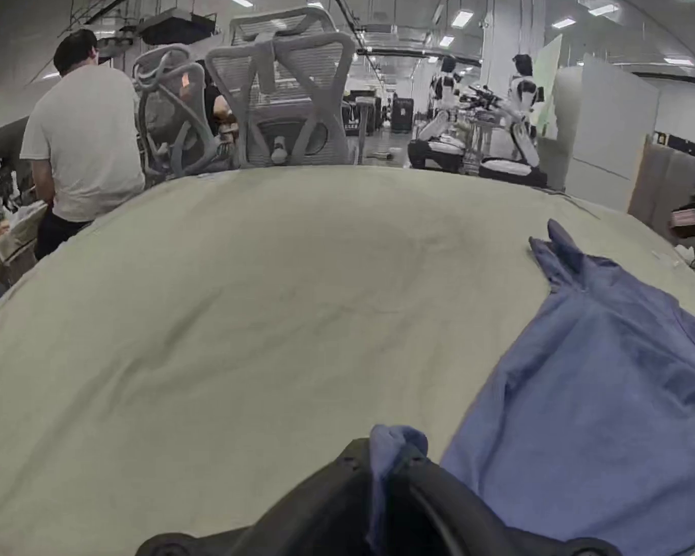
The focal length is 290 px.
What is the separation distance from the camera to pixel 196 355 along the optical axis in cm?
22.7

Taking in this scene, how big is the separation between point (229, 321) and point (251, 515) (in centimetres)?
18.2

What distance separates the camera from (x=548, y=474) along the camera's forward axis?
120 mm

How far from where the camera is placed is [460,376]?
20.4 centimetres

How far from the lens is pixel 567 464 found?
0.123 m

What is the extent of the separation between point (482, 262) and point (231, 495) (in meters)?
0.377

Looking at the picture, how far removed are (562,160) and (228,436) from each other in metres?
3.563

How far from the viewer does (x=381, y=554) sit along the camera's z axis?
67 millimetres

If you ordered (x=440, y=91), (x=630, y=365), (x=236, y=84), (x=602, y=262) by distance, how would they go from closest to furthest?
1. (x=630, y=365)
2. (x=602, y=262)
3. (x=236, y=84)
4. (x=440, y=91)

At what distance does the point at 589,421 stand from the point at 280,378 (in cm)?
24.1

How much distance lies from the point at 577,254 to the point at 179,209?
0.811m

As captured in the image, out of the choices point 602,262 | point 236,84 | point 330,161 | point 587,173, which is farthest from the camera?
point 587,173

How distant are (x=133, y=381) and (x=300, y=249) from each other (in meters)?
0.263

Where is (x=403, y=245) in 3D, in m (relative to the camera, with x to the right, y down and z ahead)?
(0.079, -0.047, 0.405)

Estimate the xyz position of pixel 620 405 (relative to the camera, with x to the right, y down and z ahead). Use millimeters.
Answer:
(226, 98, 150)

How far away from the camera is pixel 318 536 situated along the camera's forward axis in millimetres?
53

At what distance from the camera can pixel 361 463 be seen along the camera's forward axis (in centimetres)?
8.2

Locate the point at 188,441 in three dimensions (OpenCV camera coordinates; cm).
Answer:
(-11.1, 10.5, 15.7)

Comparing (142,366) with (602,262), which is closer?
(142,366)

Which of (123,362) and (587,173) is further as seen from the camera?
(587,173)

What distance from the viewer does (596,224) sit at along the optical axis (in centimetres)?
59.8

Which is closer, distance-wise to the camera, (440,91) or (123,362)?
(123,362)

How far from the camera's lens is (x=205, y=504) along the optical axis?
121 mm
